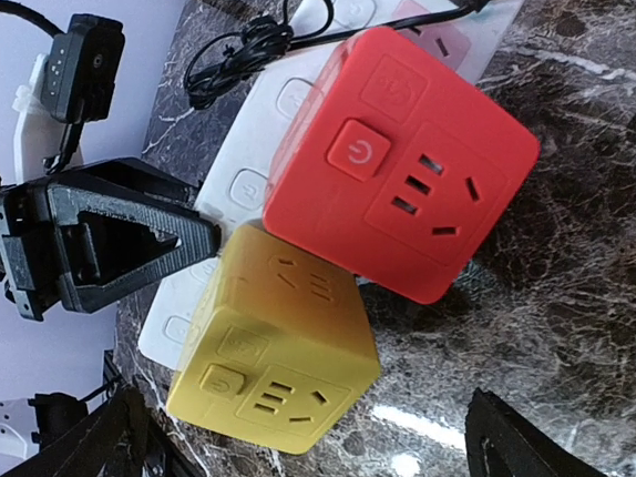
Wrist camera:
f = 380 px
**Question:** After the red cube seen at column 402, row 203 and the yellow cube seen at column 275, row 341 trade places, the yellow cube seen at column 275, row 341 ends up on which side of where it started in the image, left or right?
**Answer:** right

**Question:** Sorting the red cube seen at column 402, row 203 and the yellow cube seen at column 275, row 341 by pixel x in descending order, which comes first, the yellow cube seen at column 275, row 341 or the red cube seen at column 402, row 203?
**Answer:** the red cube

**Question:** A graduated filter darkens the photo progressively toward its bottom edge. Which of the red cube seen at column 402, row 203 or the yellow cube seen at column 275, row 341 gets darkened more?
**Answer:** the yellow cube

